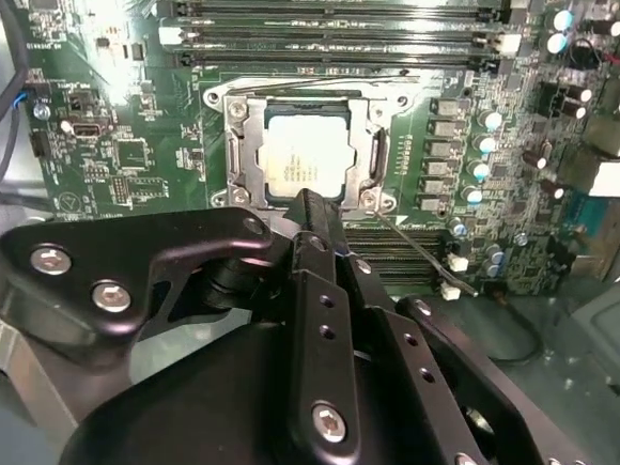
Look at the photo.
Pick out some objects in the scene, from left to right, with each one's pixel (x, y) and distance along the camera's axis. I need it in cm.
black RAM slot: [211, 36]; 19.8 cm
black RAM slot: [214, 12]; 19.2 cm
black RAM slot: [238, 60]; 20.4 cm
black RAM slot: [254, 47]; 20.1 cm
silver CPU processor: [284, 137]; 21.5 cm
black RAM slot: [382, 29]; 19.7 cm
silver capacitor: [456, 227]; 23.9 cm
silver capacitor: [491, 269]; 25.3 cm
silver capacitor: [494, 252]; 25.2 cm
black cable: [538, 349]; 22.3 cm

